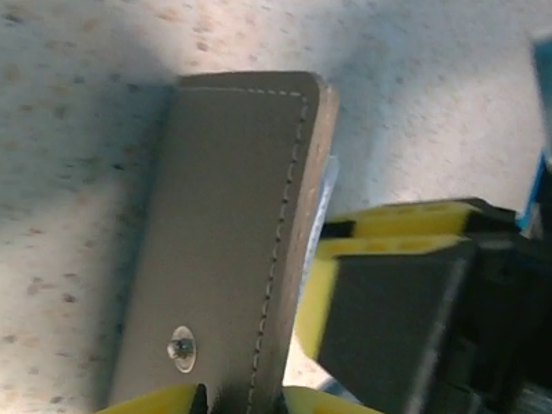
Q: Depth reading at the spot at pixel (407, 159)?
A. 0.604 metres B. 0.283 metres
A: B. 0.283 metres
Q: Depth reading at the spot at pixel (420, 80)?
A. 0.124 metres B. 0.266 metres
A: B. 0.266 metres
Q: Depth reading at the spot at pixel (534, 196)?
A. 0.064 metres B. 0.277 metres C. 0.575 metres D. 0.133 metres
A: C. 0.575 metres
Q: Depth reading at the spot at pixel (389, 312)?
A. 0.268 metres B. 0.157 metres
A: B. 0.157 metres
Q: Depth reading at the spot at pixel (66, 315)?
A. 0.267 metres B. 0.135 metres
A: B. 0.135 metres
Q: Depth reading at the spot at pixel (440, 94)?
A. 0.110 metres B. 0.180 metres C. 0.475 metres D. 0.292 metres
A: D. 0.292 metres
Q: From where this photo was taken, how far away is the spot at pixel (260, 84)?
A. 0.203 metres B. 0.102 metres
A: B. 0.102 metres
